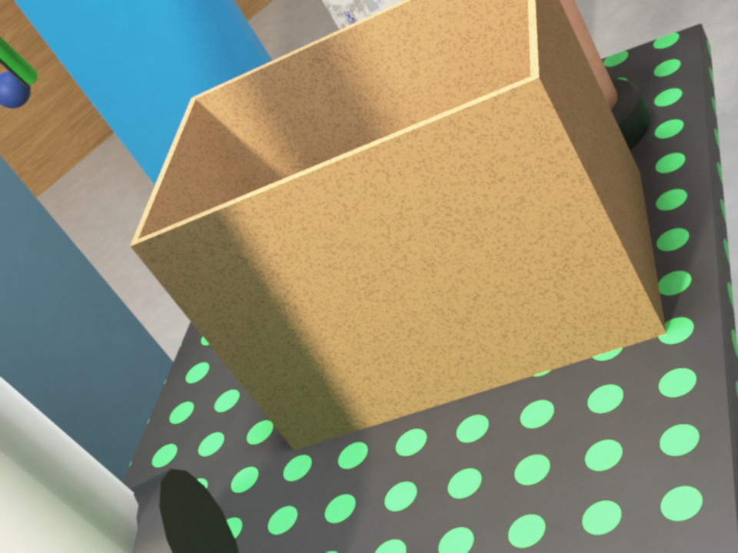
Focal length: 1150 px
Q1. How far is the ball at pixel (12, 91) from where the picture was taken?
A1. 879mm

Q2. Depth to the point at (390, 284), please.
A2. 786mm

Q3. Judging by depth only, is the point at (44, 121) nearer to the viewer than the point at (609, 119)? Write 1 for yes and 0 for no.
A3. 0

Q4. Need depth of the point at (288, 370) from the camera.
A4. 846mm

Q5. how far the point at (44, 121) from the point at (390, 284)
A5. 3787mm

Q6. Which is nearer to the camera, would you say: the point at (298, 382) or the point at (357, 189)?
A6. the point at (357, 189)

